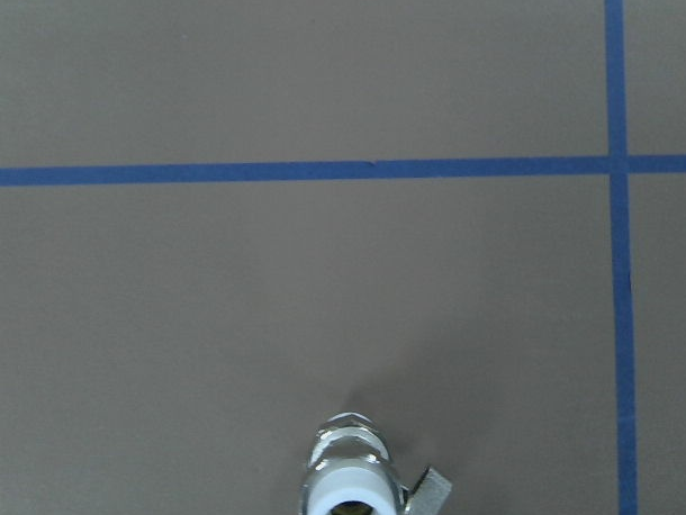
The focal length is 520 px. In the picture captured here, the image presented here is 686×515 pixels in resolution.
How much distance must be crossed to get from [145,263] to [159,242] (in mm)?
14

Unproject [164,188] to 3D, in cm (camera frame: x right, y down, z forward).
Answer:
(-9.8, -3.8, 28.7)

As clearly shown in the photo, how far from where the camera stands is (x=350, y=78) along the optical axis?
28.8 cm

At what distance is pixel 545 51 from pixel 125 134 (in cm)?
23.7

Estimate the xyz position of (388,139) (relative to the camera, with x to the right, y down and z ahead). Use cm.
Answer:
(2.5, -6.5, 28.8)

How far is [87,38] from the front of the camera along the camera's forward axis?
28.9cm

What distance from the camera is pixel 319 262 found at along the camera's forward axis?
0.287m

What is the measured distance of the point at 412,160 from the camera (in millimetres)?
288

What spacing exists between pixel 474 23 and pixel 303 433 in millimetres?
245

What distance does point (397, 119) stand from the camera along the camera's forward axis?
0.945 ft

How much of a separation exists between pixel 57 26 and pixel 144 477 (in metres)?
0.254

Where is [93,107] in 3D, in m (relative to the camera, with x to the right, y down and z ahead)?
(-0.138, -0.083, 0.288)

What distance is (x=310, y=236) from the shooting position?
0.287 meters

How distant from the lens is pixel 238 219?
0.287m

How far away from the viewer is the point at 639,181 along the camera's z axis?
288 millimetres

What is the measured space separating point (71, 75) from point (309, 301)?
18.2cm

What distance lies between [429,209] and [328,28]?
114 millimetres

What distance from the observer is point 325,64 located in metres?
0.288
